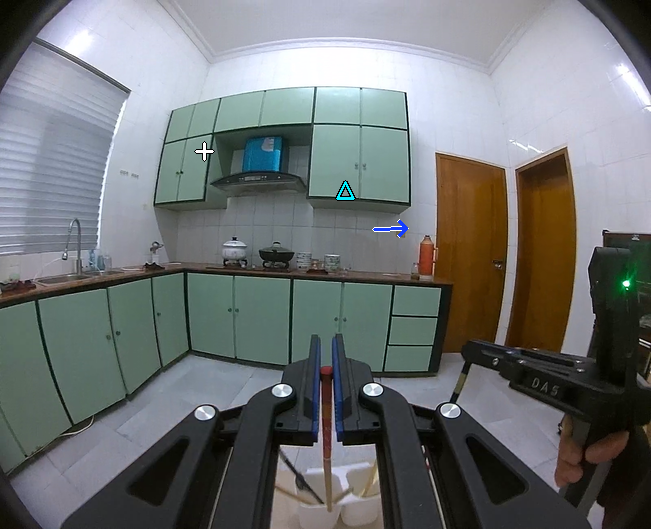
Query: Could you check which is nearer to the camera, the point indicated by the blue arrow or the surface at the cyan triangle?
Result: the surface at the cyan triangle
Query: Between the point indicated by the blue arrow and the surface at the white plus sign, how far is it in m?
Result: 1.97 m
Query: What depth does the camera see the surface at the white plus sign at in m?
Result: 1.83 m
